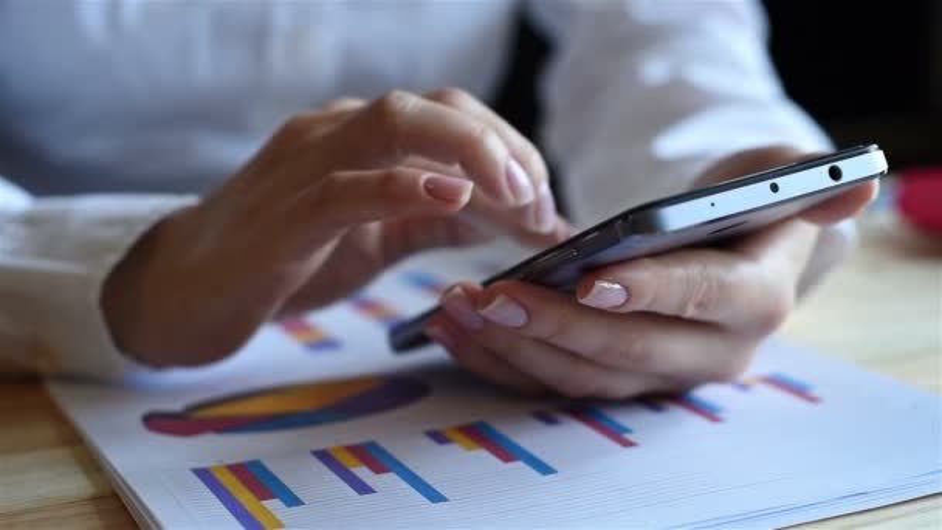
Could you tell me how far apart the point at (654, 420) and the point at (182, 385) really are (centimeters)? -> My estimate is 15 centimeters.
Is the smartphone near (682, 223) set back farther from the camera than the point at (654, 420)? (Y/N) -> N
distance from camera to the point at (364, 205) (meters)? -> The camera is 0.45 meters from the point at (364, 205).
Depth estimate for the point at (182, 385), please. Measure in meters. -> Around 0.52 meters.
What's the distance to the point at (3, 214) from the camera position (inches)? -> That's 22 inches.
